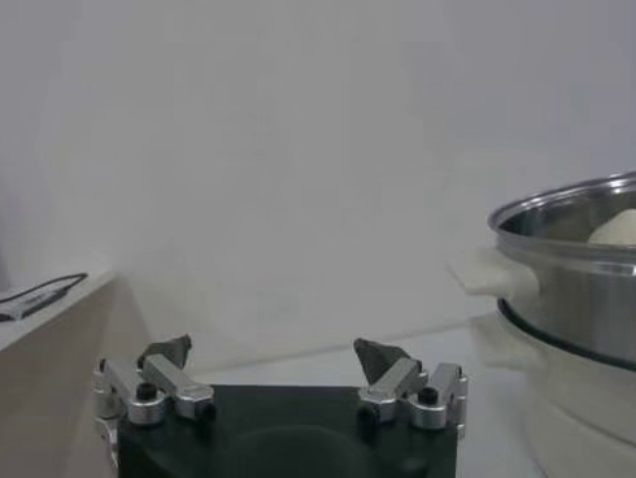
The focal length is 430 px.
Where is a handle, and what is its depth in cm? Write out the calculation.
Location: (488, 274)
Endpoints: (448, 267), (536, 278)
Size in pixels = √((536 - 448)² + (278 - 267)²) = 89 px
Physical size ≈ 6.5 cm
Distance = focal length · physical size / size in pixels = 430 · 6.5 / 89 = 31.4 cm
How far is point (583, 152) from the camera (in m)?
0.591
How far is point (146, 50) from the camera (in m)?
0.648
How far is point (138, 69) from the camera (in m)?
0.654
